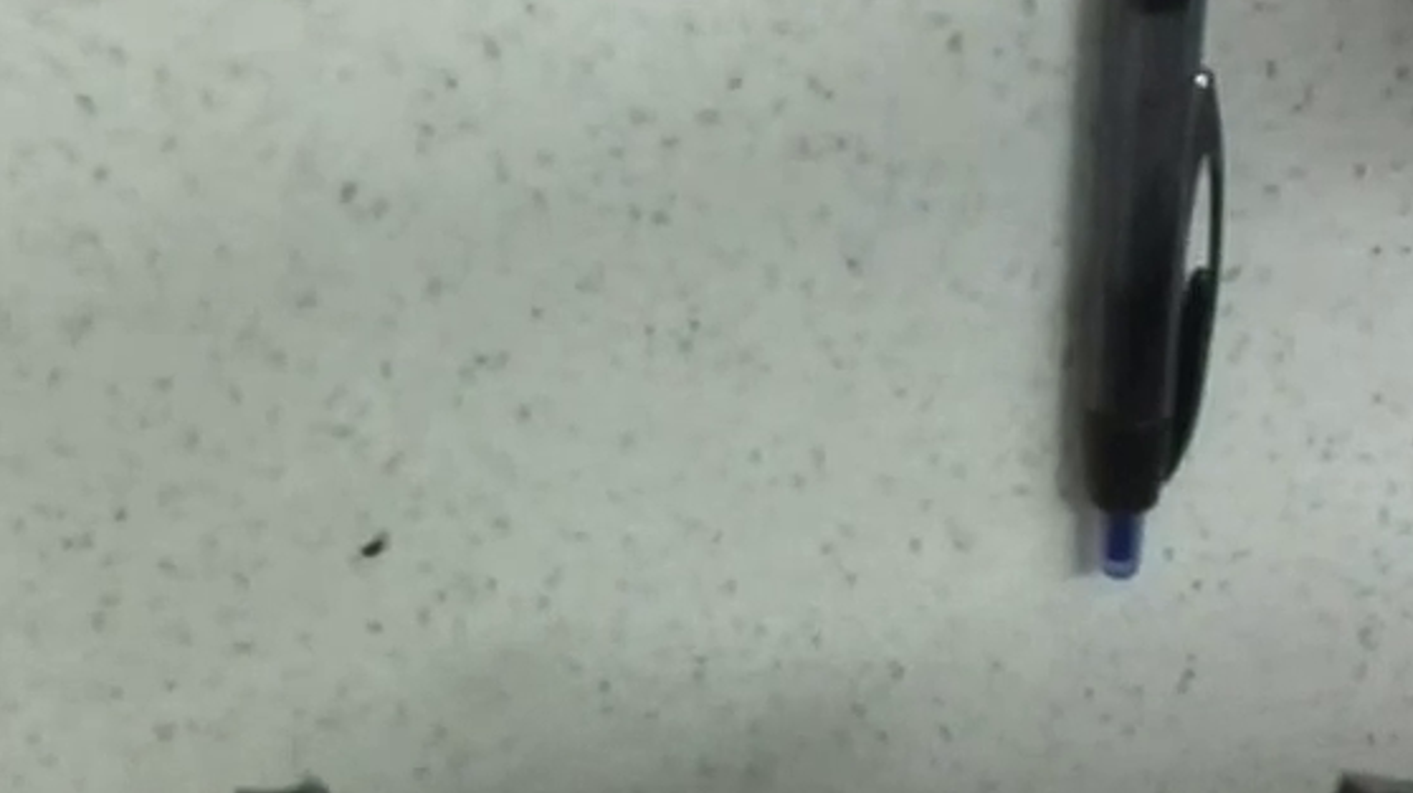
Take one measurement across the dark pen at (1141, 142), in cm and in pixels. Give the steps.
True size ≈ 1.7 cm
Opposite edges: (1080, 139), (1219, 147)
Size in pixels = √((1219 − 1080)² + (147 − 139)²) = 139 px
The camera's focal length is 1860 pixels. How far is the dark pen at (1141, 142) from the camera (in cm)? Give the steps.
Depth = focal length × true size ÷ size in pixels = 1860 × 1.7 ÷ 139 = 22.7 cm
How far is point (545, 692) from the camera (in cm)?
23.1
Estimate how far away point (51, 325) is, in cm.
19.9
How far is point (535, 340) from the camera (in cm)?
21.0
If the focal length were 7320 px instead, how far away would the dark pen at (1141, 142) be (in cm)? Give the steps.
Depth = focal length × true size ÷ size in pixels = 7320 × 1.7 ÷ 139 = 89.5 cm
